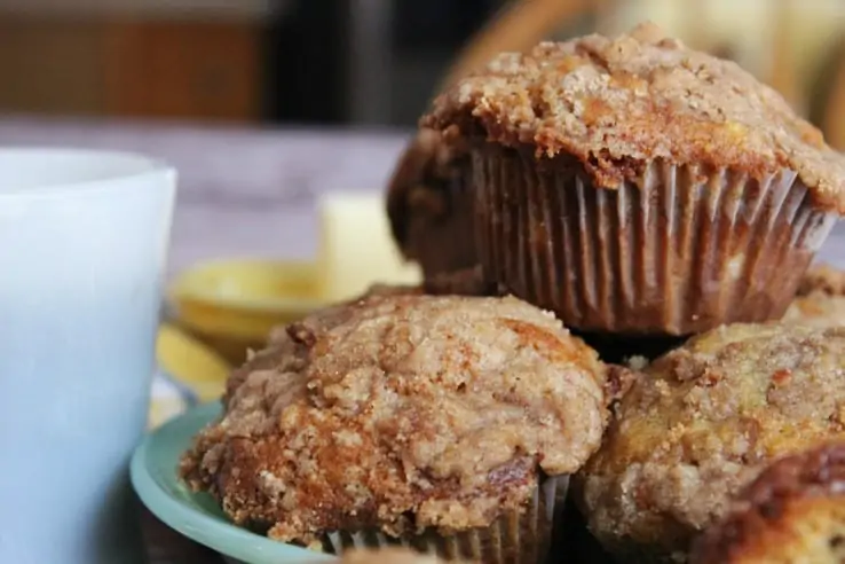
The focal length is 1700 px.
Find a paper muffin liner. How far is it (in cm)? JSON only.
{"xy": [644, 243], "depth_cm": 35.2}
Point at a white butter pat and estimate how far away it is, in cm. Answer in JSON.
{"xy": [357, 247], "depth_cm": 56.3}
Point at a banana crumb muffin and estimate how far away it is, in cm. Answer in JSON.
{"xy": [641, 182], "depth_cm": 33.7}
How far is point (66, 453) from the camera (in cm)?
33.2
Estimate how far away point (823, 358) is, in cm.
30.9
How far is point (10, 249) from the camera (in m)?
0.318
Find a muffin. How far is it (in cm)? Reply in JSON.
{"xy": [433, 205], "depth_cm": 41.6}
